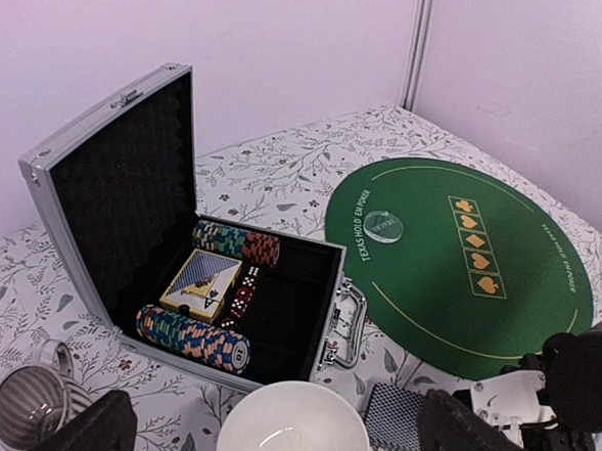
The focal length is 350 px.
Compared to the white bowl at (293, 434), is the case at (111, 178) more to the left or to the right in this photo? left
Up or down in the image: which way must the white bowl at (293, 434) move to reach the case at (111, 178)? up
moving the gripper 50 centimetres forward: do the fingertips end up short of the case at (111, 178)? no
